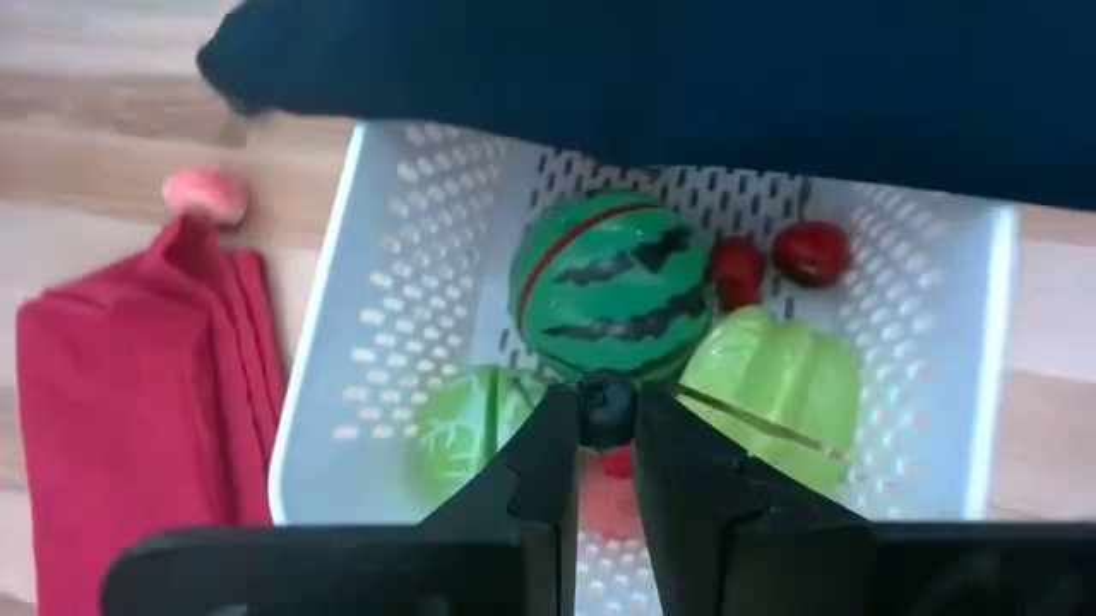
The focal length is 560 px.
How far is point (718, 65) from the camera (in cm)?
12.7
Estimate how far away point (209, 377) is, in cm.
23.2
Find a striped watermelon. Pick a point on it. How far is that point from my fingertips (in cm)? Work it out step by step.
Where the fingertips would meet: pixel (603, 405), depth ≈ 10.9 cm
Striped watermelon: pixel (610, 290), depth ≈ 14.7 cm
Forward = object depth − fingertip depth = 14.7 − 10.9 = 3.8 cm
Right of the fingertips ≈ 0.6 cm
Down from the fingertips ≈ -2.4 cm
Distance = √(forward² + right² + down²) = √(3.8² + 0.6² + (-2.4)²) = 4.5 cm
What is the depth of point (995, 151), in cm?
10.4
